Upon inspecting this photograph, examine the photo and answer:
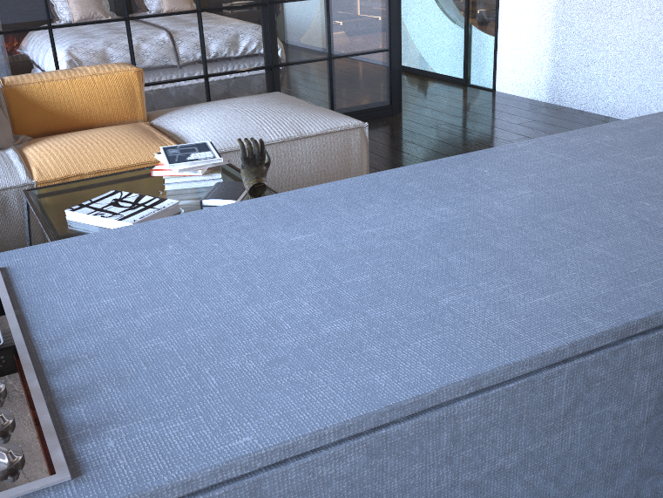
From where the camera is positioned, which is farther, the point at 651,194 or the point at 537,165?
the point at 537,165

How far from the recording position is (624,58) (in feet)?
15.8

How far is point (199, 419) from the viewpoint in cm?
68

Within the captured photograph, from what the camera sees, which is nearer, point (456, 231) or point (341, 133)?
point (456, 231)

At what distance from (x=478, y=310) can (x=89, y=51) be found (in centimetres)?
394

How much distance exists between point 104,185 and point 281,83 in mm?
2301

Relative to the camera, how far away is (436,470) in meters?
0.74

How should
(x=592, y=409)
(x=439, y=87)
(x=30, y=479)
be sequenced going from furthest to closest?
(x=439, y=87)
(x=592, y=409)
(x=30, y=479)

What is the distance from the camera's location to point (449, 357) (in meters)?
0.76

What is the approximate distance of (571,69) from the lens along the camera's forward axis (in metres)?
5.21

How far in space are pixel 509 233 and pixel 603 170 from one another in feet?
1.06

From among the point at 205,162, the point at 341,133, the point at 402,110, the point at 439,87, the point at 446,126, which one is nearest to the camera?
the point at 205,162

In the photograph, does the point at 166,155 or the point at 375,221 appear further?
the point at 166,155

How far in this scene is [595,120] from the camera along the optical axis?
494cm

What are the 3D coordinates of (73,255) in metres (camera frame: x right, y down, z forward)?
(-0.35, 0.01, 1.05)

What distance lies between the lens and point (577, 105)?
5239 mm

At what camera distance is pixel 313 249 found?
1.03 meters

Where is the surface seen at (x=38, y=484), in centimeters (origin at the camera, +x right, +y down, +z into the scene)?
(-23, 19, 60)

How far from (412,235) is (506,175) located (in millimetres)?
298

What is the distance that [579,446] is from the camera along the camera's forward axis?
84 centimetres

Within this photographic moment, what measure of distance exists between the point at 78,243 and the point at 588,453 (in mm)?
720

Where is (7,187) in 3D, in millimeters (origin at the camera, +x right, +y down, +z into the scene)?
(-1292, -247, 3032)

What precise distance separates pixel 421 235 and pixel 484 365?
341 millimetres
